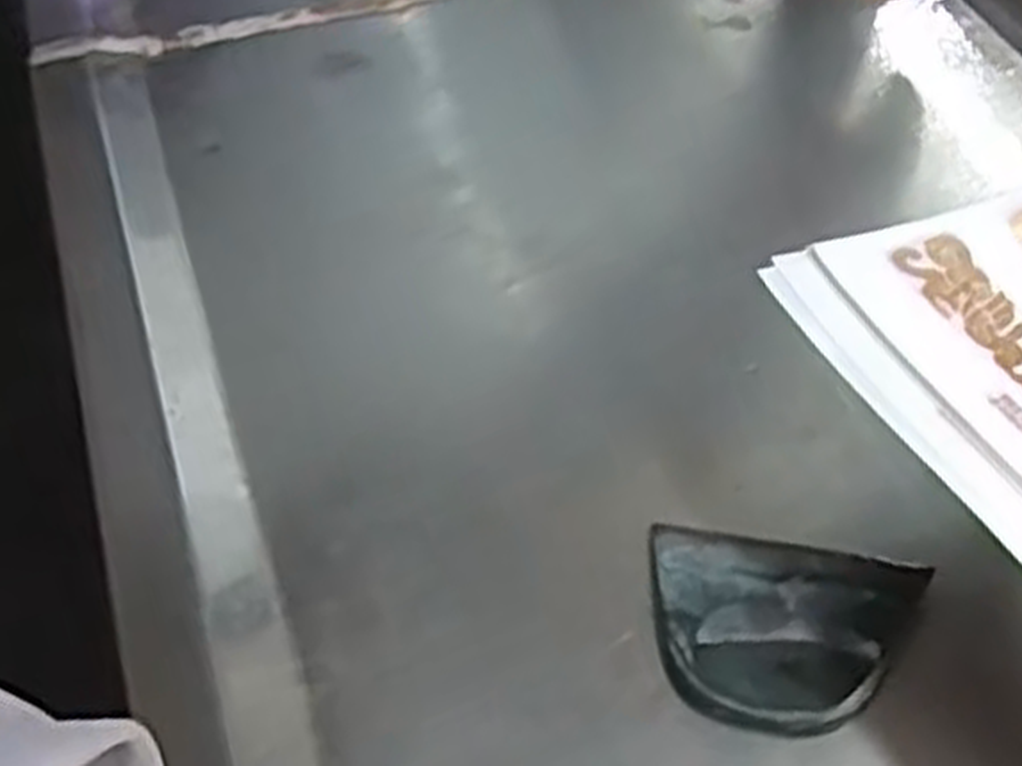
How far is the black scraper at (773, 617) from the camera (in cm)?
37.3
